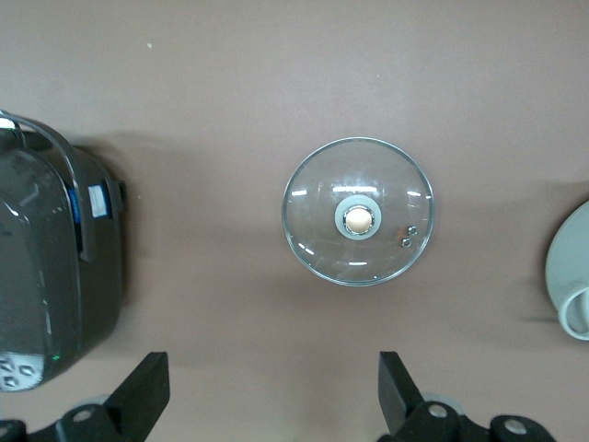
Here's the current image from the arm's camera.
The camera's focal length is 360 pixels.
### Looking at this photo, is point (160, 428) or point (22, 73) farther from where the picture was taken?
point (160, 428)

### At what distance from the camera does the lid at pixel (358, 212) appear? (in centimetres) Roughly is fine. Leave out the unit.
54

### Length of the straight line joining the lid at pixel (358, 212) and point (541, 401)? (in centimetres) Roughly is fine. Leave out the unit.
45

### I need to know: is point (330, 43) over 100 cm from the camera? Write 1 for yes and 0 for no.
0

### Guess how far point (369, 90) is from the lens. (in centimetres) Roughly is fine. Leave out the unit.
53

